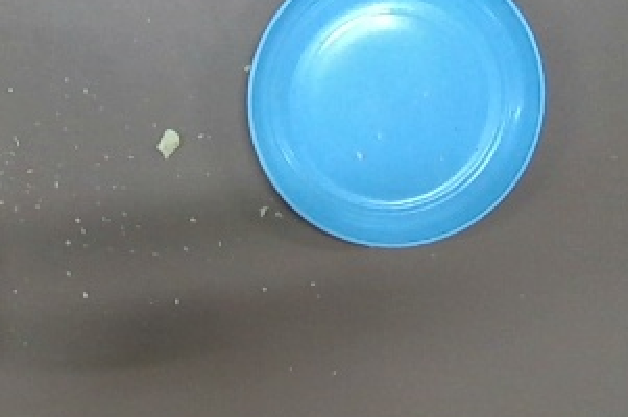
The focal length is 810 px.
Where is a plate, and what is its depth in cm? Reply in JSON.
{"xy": [397, 71], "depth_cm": 54.7}
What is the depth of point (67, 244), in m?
0.568
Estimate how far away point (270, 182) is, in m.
0.565
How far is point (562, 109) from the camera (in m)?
0.563
